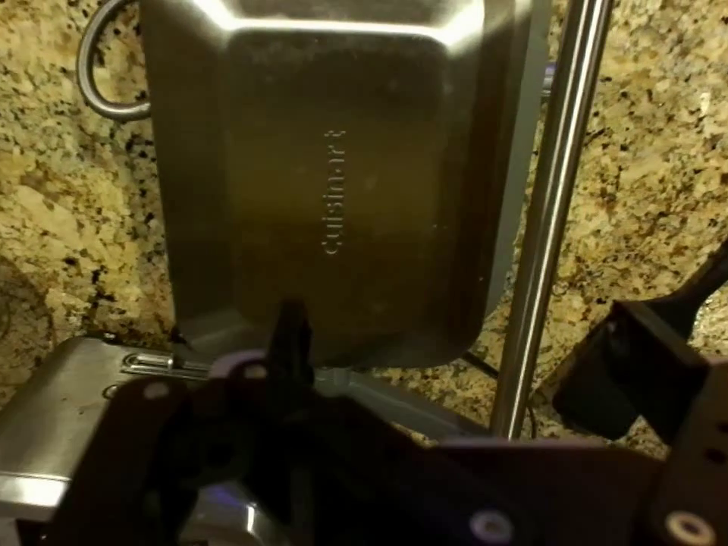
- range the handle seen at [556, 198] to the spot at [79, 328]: 48.6 cm
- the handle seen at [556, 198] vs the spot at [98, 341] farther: The spot at [98, 341]
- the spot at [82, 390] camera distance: 48.0 cm
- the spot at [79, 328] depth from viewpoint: 56.1 cm
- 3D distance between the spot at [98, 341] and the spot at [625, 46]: 53.7 cm
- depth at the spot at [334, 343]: 38.6 cm
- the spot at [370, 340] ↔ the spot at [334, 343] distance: 2.5 cm
